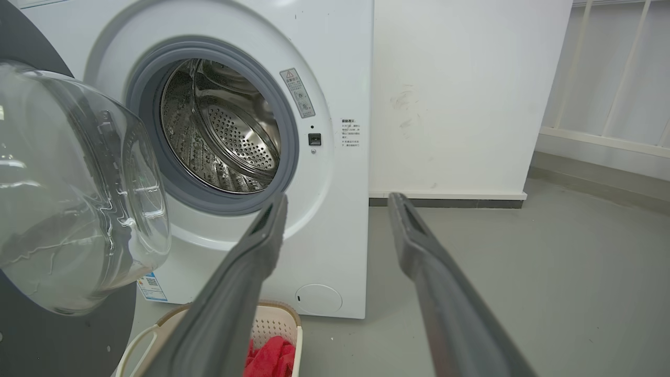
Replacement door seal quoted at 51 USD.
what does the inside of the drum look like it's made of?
Shiny perforated metal
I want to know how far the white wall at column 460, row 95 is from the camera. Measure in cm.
93.8 centimetres.
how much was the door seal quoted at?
It was quoted at 51 USD.
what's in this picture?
A gripper's two fingers point toward a white front-loading washing machine with its door open, with a basket holding something red on the grey floor below.
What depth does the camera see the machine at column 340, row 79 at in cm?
39.7 centimetres.
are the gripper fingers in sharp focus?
No, they look blurry, especially toward the bottom of the frame.
